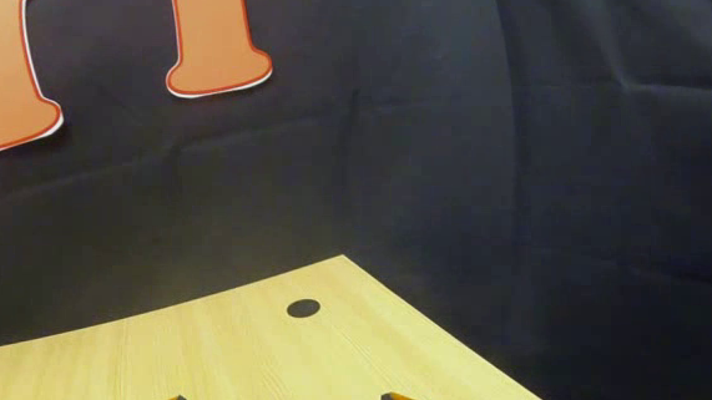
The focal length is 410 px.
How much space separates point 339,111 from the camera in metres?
0.707

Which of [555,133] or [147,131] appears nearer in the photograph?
[147,131]

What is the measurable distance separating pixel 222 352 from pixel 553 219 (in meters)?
0.646

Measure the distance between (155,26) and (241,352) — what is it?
563mm

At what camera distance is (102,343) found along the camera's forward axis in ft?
1.771

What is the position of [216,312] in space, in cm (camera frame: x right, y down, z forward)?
(-23.5, 21.9, 63.4)

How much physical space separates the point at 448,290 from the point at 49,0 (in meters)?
0.979

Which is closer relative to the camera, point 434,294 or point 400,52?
point 400,52

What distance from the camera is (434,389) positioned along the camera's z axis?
1.407ft

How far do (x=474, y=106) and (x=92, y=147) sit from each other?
669 millimetres

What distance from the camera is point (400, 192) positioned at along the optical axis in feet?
2.572

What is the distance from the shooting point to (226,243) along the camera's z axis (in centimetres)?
67.2

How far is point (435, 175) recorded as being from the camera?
0.777m

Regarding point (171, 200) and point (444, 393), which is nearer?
point (444, 393)

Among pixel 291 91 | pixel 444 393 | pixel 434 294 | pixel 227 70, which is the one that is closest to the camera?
pixel 444 393

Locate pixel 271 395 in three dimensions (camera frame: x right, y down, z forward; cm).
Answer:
(-9.6, 27.7, 44.0)

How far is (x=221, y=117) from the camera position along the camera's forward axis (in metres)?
0.593

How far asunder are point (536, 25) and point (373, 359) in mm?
686

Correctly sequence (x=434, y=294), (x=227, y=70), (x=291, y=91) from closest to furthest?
(x=227, y=70) < (x=291, y=91) < (x=434, y=294)

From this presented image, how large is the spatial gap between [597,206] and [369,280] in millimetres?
451

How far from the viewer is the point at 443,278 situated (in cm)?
86.2

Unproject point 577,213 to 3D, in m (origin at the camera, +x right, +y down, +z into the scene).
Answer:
(0.418, 0.020, 0.668)

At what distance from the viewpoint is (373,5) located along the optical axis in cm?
66.7
